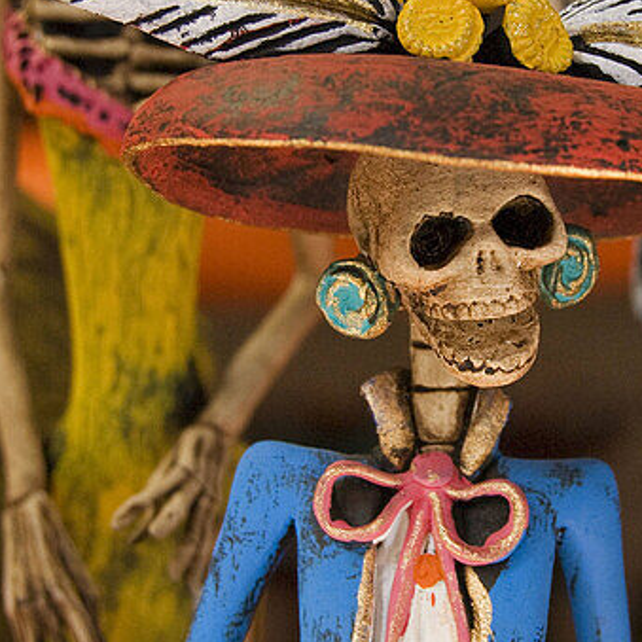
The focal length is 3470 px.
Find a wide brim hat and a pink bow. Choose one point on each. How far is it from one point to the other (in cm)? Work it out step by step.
Wide brim hat: pixel (427, 82), depth: about 50.2 cm
Pink bow: pixel (425, 527), depth: about 54.1 cm
Offset in the image plane: about 6.7 cm
Depth offset = 54.1 - 50.2 = 3.9 cm
Total distance = sqrt(offset in the image plane^2 + depth offset^2) = sqrt(6.7^2 + 3.9^2) = 7.8 cm
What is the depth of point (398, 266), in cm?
52.8
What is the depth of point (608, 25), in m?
0.536
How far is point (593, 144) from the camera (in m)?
0.497
